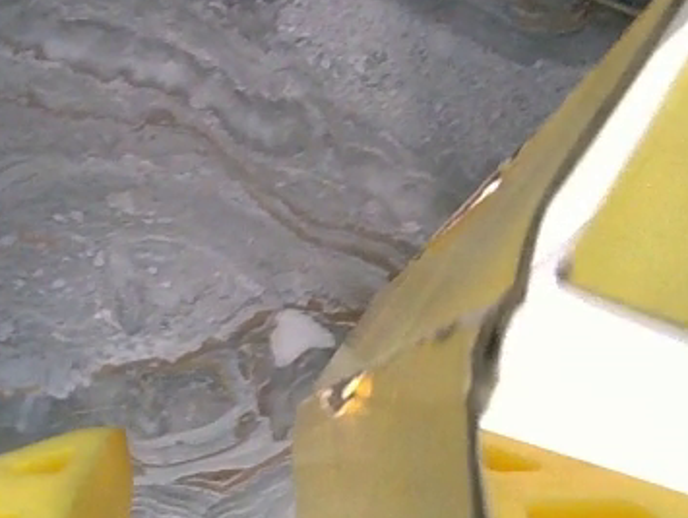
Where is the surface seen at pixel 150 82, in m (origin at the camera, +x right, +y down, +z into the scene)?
(-0.071, -0.064, 0.268)

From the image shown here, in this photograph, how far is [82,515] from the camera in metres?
0.074

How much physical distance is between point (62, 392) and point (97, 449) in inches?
6.89

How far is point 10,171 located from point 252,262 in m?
0.090

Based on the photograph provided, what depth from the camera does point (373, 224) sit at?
0.277 m

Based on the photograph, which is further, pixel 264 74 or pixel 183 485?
pixel 264 74

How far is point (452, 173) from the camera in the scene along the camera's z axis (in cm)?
28.7

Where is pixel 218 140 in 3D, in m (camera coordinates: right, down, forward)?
(-0.046, -0.043, 0.270)

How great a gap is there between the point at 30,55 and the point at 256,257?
0.362 ft

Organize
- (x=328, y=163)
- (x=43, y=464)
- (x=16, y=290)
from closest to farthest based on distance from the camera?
1. (x=43, y=464)
2. (x=16, y=290)
3. (x=328, y=163)

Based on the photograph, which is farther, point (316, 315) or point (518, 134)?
point (518, 134)

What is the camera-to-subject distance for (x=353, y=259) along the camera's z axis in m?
0.273

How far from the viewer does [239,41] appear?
0.279m

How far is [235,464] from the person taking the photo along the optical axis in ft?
0.826

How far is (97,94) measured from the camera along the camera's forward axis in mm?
263

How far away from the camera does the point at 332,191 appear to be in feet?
0.905

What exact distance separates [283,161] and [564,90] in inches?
4.60

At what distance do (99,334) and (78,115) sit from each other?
78 millimetres

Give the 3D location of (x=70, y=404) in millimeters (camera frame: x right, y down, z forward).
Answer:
(-88, 47, 243)

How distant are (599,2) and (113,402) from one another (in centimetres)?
24.6

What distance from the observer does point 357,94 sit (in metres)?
0.285

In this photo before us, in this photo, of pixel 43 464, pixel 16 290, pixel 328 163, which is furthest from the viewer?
pixel 328 163
